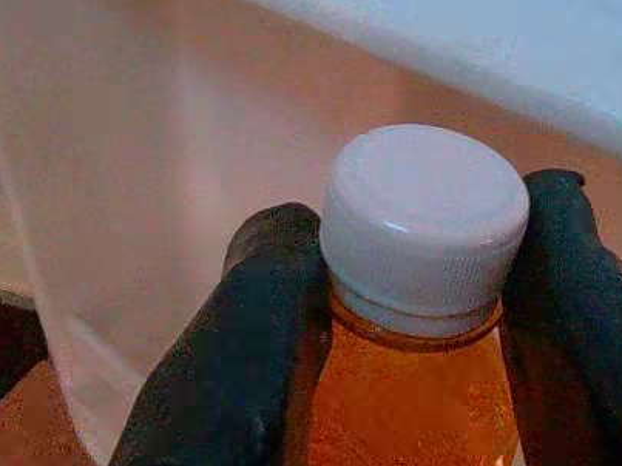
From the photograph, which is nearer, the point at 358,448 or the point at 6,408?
the point at 358,448

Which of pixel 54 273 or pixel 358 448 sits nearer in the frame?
pixel 358 448

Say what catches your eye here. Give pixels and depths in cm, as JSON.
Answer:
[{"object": "orange bottle", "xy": [408, 457], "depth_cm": 9.8}]

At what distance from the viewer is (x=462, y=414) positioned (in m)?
0.094

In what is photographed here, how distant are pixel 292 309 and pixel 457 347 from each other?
28mm

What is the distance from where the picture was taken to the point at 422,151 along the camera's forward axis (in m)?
0.087

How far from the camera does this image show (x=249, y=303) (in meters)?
0.070

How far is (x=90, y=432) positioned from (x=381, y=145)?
0.300 meters

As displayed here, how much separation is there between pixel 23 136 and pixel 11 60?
33 mm

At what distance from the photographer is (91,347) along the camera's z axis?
12.76 inches

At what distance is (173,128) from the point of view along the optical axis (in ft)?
0.948

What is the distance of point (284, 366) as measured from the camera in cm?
6.3

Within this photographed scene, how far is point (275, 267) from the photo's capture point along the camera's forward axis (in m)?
0.076

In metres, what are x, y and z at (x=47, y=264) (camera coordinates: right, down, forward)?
(-0.123, 0.014, 0.305)

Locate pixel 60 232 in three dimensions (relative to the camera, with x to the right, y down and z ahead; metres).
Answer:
(-0.115, -0.001, 0.299)

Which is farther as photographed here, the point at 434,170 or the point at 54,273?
the point at 54,273

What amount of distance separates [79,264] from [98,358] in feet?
0.158

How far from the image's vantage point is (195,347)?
0.217ft
